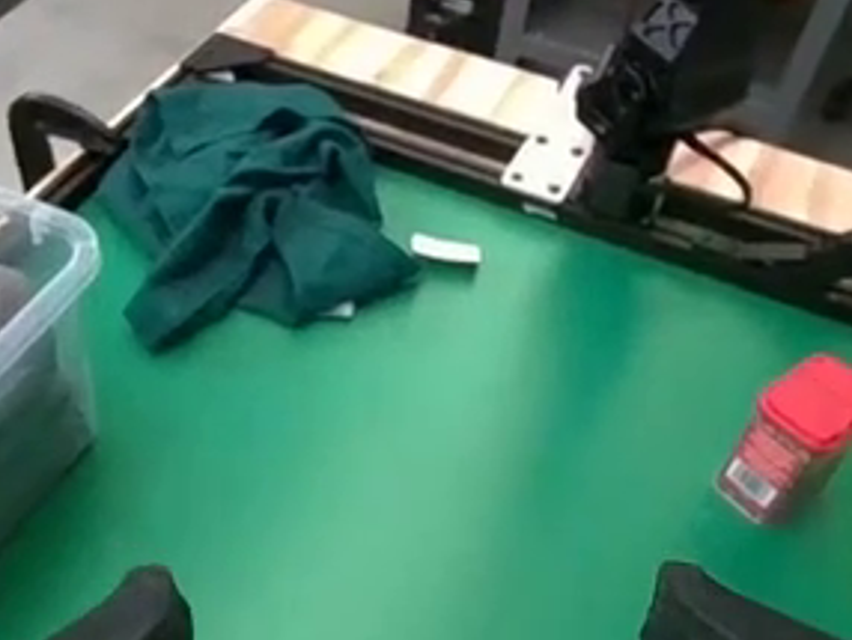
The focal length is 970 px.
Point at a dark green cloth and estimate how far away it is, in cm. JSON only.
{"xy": [239, 183], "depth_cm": 68.6}
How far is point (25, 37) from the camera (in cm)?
242.2
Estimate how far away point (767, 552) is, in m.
0.568
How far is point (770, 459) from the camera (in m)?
0.547
